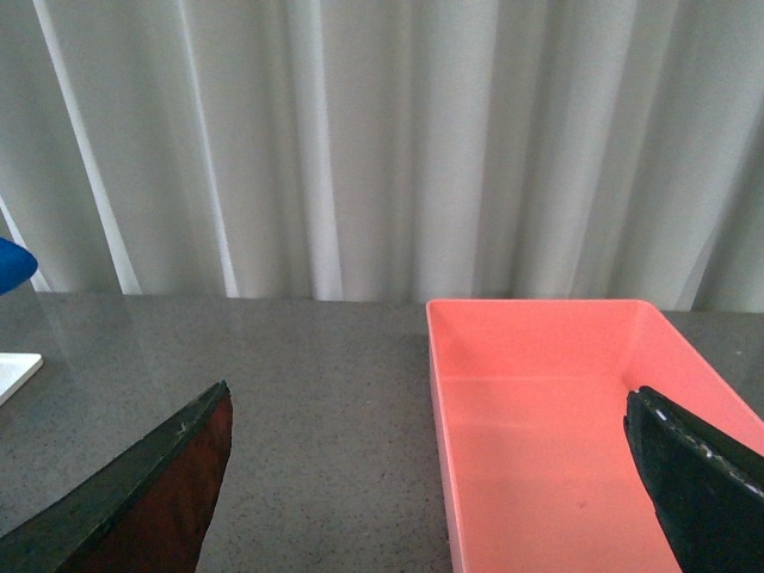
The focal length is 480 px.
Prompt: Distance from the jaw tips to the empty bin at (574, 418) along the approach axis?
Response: 28.5 centimetres.

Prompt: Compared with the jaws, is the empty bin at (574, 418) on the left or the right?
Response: Right.

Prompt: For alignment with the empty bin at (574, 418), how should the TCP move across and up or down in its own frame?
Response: Right: 19.1 centimetres, down: 29.0 centimetres.

